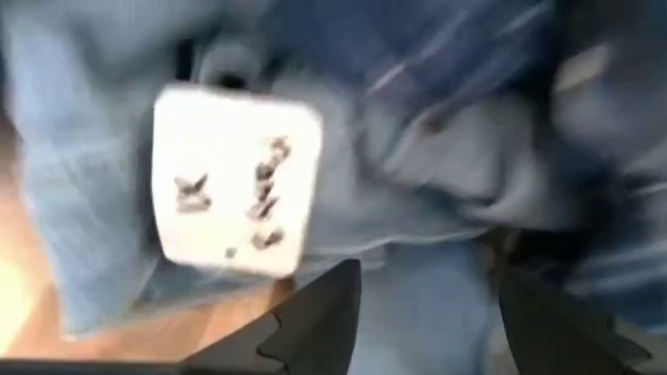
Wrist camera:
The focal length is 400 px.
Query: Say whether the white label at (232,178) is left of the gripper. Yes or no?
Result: Yes.
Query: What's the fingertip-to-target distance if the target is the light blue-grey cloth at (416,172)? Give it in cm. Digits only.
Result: 3
